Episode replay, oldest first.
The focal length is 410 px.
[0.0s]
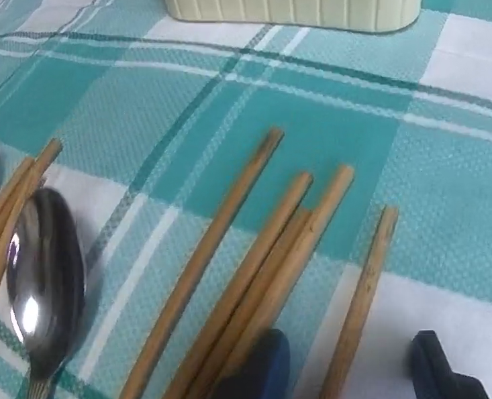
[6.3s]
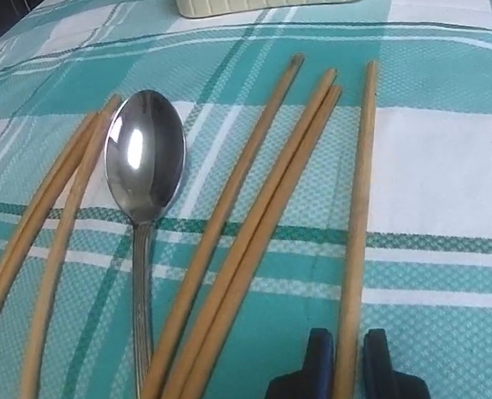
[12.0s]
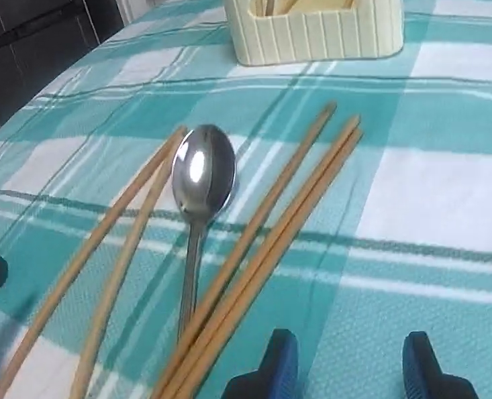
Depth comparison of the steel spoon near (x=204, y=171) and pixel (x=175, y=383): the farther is the steel spoon near (x=204, y=171).
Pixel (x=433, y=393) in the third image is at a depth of 75 millimetres.
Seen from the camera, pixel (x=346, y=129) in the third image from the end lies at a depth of 164 millimetres.
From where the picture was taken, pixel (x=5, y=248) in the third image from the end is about 164 millimetres away.
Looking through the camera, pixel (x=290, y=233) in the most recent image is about 202 millimetres away.
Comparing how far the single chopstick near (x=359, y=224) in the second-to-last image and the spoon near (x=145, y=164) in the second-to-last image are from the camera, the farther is the spoon.
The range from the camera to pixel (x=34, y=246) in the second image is 183 millimetres.
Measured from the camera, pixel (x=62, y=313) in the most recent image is 209 millimetres away.
